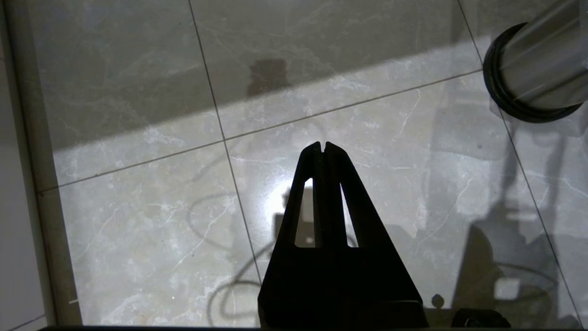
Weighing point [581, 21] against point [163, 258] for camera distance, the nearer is point [581, 21].
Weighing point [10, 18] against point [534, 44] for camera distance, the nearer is point [534, 44].
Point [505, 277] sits 62.5 centimeters from the camera.
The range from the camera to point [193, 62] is 70.5 centimeters.
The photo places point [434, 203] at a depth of 65.0 centimeters.
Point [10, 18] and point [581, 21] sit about 111.5 centimeters from each other.
